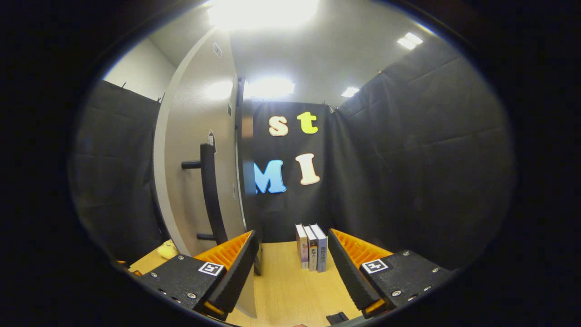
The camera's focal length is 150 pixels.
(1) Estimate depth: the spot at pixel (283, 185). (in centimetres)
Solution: Approximately 106.0 centimetres.
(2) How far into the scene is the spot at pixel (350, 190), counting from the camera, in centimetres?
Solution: 97.8 centimetres, roughly.
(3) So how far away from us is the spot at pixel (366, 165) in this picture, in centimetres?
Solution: About 83.9 centimetres from the camera.
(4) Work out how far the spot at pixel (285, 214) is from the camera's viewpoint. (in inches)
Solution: It's 39.6 inches away.
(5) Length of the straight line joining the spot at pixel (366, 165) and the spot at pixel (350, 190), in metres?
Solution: Around 0.258 metres.
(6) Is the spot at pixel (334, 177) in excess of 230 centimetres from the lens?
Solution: No
